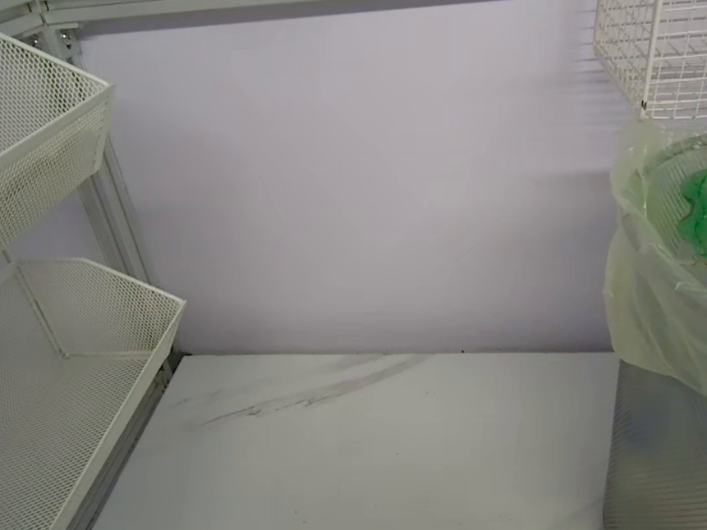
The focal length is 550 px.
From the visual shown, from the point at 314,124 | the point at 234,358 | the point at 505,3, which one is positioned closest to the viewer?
the point at 505,3

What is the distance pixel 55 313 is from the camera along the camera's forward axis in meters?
0.48

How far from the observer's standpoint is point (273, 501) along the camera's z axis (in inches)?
20.59

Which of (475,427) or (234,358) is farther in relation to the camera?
(234,358)

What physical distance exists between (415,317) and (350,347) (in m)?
0.10

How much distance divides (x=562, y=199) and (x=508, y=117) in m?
0.10

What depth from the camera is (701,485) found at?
0.957 ft

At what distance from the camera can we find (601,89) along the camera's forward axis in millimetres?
499

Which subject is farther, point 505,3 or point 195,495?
point 195,495

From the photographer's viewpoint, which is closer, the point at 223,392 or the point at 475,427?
the point at 475,427

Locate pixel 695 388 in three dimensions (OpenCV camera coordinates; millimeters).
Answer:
(168, 57, 264)

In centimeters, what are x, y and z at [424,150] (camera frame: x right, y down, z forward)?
(7.1, -10.7, 55.6)

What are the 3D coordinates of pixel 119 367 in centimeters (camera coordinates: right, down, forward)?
(-20.2, 8.4, 49.0)

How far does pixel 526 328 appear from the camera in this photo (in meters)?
0.65

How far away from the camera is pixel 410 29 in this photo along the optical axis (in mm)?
496

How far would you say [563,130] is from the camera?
0.52 metres

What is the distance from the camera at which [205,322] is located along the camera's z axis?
71.6 cm

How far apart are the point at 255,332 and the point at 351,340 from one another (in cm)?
12.4

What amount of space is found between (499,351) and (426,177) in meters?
0.23

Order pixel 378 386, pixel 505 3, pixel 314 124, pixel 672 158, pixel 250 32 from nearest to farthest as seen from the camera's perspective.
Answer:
1. pixel 672 158
2. pixel 505 3
3. pixel 250 32
4. pixel 314 124
5. pixel 378 386

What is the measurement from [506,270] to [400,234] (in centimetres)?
12.4

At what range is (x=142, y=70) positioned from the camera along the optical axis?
21.99 inches

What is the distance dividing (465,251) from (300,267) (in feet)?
0.63
